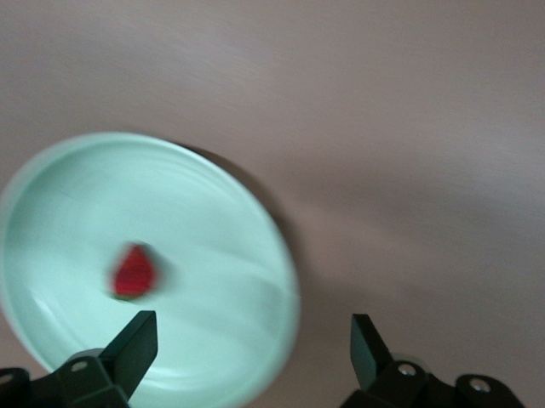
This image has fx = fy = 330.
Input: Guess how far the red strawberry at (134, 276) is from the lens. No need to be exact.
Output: around 22 cm
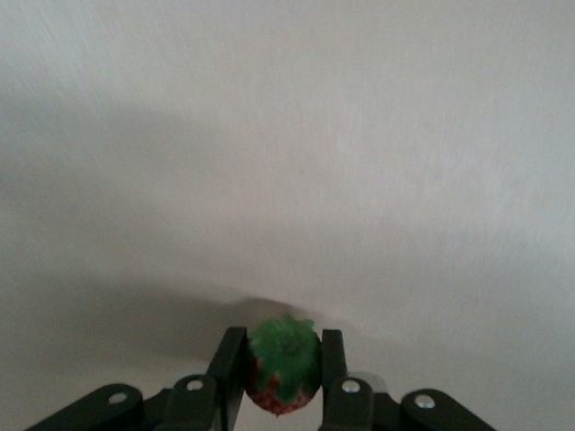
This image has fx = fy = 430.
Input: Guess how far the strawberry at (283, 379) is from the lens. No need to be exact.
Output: around 13 cm
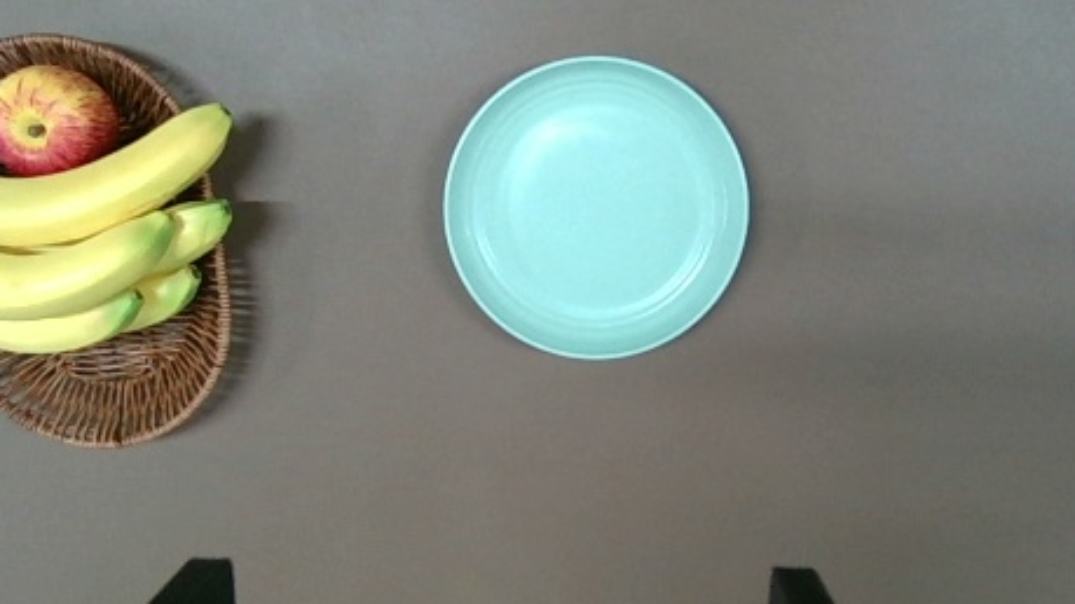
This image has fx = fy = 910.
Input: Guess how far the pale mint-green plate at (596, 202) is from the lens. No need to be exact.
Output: around 61 cm
